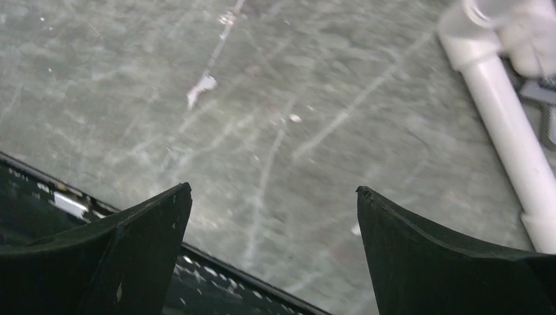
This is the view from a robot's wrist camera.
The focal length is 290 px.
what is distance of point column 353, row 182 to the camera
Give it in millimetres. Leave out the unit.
236
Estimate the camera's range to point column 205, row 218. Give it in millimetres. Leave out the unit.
237
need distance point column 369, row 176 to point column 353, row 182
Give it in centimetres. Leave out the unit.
1.4
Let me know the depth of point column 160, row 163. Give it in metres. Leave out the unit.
0.239
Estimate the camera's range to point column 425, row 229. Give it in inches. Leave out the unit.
3.5
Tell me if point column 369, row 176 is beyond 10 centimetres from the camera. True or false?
True.
